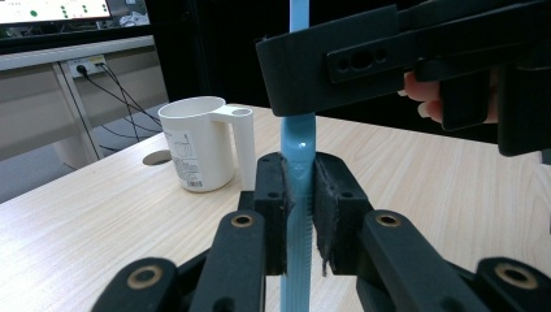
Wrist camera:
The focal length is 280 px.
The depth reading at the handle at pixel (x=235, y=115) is 28.7 cm.
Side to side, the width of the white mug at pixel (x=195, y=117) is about 9.6 cm.
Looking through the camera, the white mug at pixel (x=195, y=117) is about 29.0 cm away.
